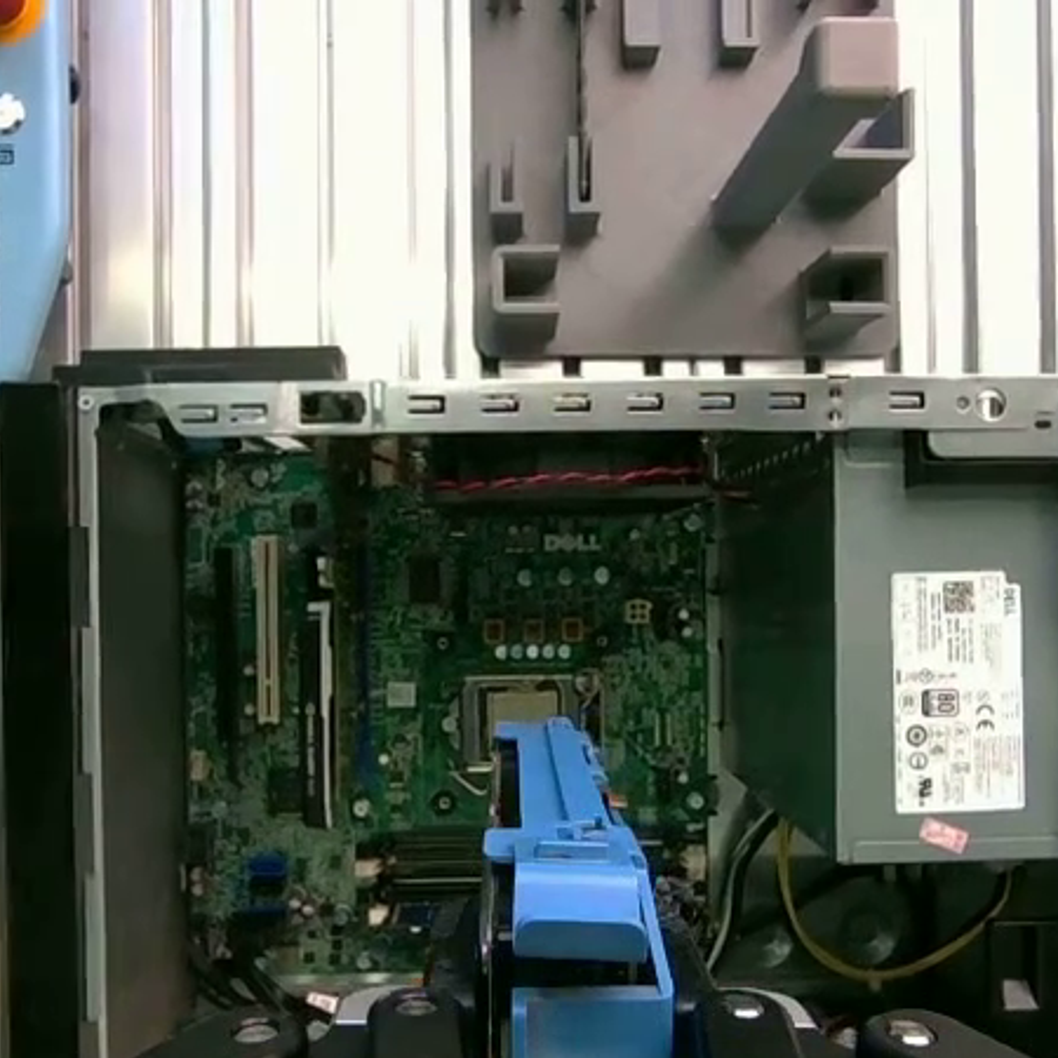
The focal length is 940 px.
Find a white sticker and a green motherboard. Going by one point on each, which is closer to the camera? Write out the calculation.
White sticker: pixel (929, 638), depth: about 29.9 cm
Green motherboard: pixel (506, 591), depth: about 43.6 cm
Depths: 29.9 < 43.6
Closer to the camera: white sticker
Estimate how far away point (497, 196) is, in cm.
42.4
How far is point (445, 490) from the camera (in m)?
0.295
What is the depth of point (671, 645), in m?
0.439
